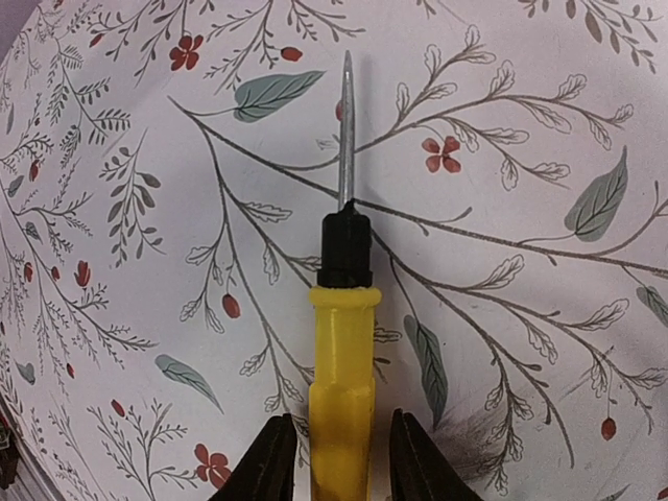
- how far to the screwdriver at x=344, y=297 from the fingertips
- 4.2 cm
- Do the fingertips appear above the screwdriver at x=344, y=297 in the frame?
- no
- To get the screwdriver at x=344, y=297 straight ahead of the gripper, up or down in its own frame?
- up
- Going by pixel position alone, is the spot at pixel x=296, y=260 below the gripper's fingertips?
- no
